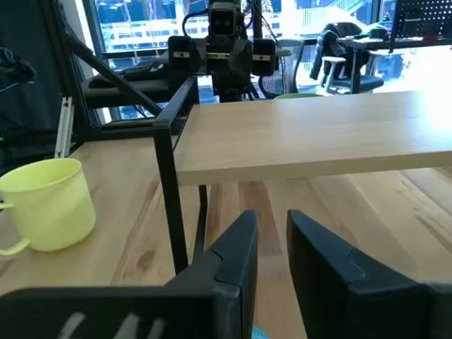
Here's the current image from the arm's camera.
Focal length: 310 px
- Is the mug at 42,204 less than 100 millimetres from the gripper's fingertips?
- No
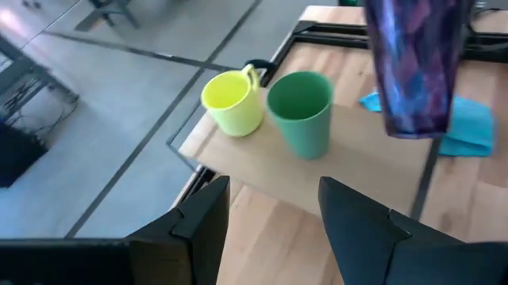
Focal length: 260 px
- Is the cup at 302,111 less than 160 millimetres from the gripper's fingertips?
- No
